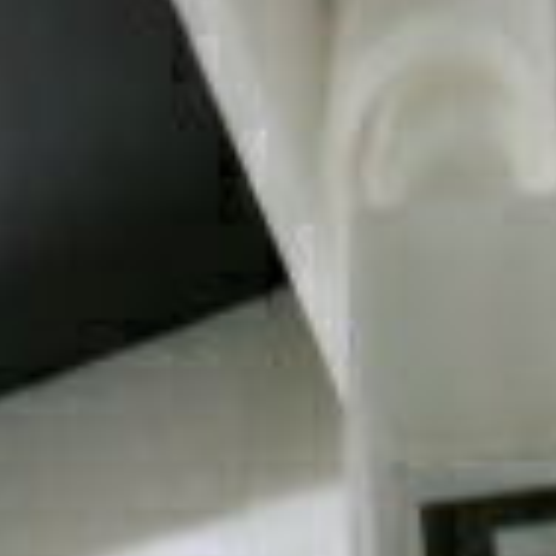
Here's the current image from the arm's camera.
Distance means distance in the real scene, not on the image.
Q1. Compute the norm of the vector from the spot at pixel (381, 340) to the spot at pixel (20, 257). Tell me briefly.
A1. 111 mm or so.

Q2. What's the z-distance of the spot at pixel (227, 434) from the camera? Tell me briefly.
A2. Around 179 mm.

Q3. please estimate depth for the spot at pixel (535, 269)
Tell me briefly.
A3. Depth: 105 mm.

